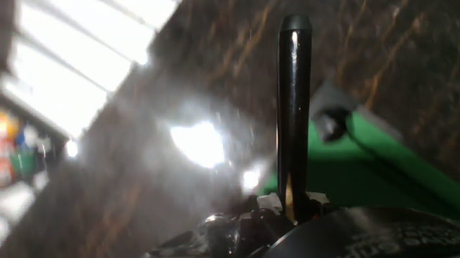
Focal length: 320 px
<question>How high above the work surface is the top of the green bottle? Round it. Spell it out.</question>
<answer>two centimetres</answer>
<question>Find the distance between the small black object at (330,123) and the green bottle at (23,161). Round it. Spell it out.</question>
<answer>thirty-two centimetres</answer>
